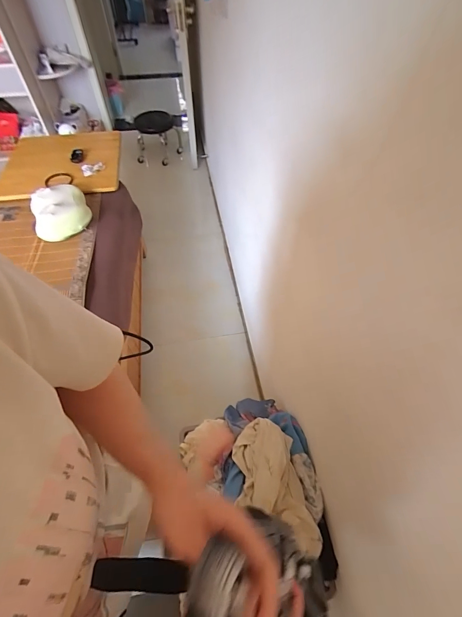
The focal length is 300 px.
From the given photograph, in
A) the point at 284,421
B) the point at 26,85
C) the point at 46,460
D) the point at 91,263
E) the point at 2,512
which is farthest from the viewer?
the point at 26,85

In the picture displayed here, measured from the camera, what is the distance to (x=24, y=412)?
0.192 metres

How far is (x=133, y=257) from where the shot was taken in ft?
5.031

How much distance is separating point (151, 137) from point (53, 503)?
286.0cm

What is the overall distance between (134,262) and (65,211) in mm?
375

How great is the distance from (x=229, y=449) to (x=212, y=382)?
2.268 feet

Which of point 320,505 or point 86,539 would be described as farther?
point 320,505

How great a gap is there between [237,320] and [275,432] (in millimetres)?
860

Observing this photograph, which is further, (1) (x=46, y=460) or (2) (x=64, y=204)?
(2) (x=64, y=204)

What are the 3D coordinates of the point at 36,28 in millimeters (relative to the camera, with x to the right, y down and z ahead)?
(-1241, -1791, 1935)

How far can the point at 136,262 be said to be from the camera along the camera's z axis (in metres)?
1.535

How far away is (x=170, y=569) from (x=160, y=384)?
1226 mm

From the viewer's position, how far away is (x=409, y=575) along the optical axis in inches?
28.11

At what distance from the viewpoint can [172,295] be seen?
6.112ft

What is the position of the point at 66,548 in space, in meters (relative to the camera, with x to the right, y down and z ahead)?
(-0.114, 0.167, 0.211)

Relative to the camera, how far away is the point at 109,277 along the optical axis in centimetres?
149.5

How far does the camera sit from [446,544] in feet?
2.345

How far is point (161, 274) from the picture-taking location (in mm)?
2156

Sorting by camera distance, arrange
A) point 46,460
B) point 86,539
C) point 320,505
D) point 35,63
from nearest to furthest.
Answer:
1. point 46,460
2. point 86,539
3. point 320,505
4. point 35,63

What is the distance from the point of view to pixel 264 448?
0.835m

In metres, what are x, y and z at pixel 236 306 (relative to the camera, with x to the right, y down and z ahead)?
(0.031, -0.010, 1.724)

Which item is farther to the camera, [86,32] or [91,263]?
[86,32]

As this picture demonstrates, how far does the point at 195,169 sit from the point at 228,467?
250.3cm
